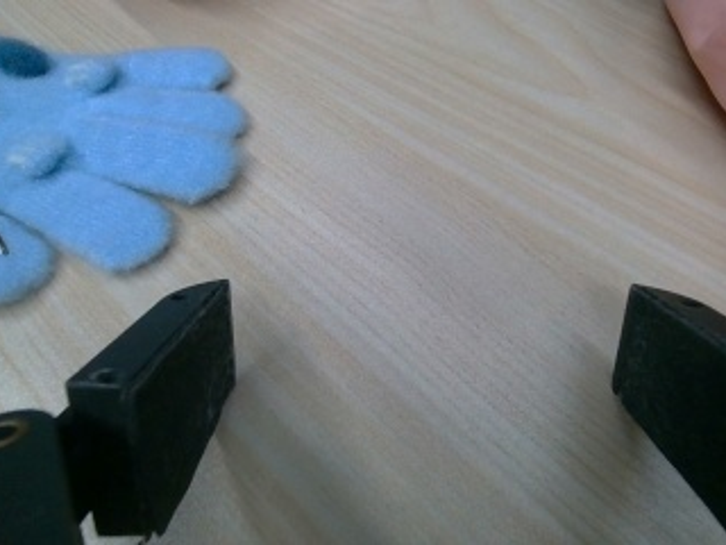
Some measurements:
| the point at (724, 166) depth | 0.128 meters |
| the point at (386, 434) compared to the point at (123, 416), nearer | The point at (123, 416) |
| Distance (the point at (291, 32), the point at (128, 496)) | 0.142 meters |
| depth gap the point at (291, 32) vs the point at (128, 496) | 0.096 meters |
| Euclidean distance the point at (69, 273) to the point at (123, 416) | 0.074 meters |
| the point at (69, 273) or the point at (214, 496) farther away | The point at (69, 273) |
| the point at (386, 434) distance from the point at (214, 496) | 0.035 meters |
